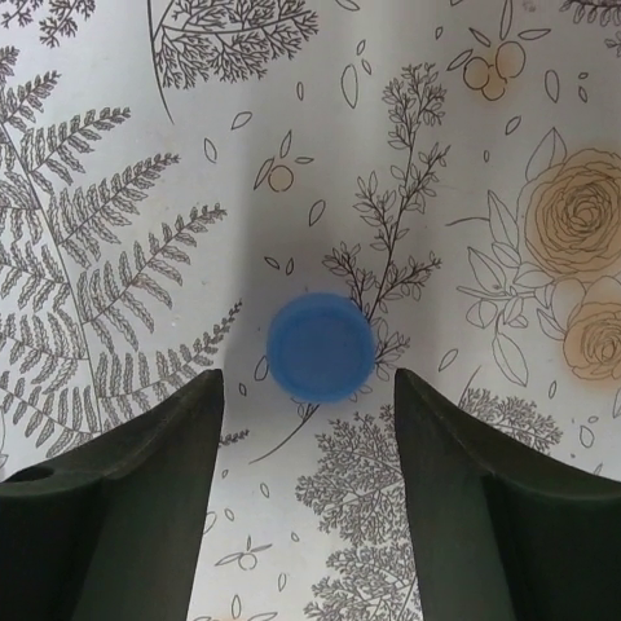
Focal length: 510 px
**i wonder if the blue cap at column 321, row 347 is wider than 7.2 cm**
no

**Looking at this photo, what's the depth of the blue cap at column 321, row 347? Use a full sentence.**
The camera sees the blue cap at column 321, row 347 at a depth of 149 mm.

